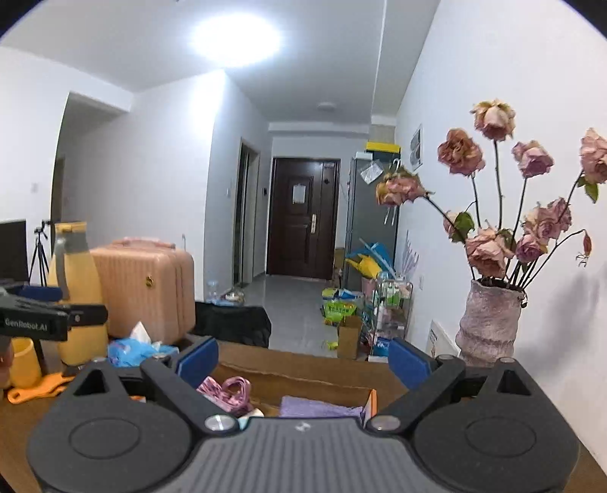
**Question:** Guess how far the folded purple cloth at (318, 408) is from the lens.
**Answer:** 1.3 feet.

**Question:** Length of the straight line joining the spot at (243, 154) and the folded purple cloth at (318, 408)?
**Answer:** 12.5 feet.

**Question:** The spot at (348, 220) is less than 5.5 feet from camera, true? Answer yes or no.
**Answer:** No.

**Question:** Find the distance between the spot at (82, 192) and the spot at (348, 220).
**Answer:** 11.9 feet.

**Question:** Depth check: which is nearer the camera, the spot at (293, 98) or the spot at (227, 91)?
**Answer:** The spot at (227, 91).

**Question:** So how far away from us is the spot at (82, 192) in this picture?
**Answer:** 9.6 feet.

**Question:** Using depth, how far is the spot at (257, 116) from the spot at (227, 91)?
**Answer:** 3.7 feet.

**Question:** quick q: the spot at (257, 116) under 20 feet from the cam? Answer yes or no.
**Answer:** Yes.

